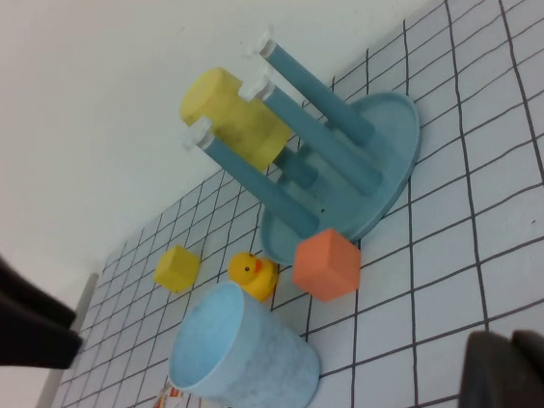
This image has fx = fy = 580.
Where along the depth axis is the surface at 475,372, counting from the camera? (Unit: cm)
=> 11 cm
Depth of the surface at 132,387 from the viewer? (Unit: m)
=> 0.56 m
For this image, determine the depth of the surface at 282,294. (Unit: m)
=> 0.45 m
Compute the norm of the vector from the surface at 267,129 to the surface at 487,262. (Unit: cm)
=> 21 cm
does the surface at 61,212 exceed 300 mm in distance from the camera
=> yes
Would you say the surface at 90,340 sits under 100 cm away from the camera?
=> yes
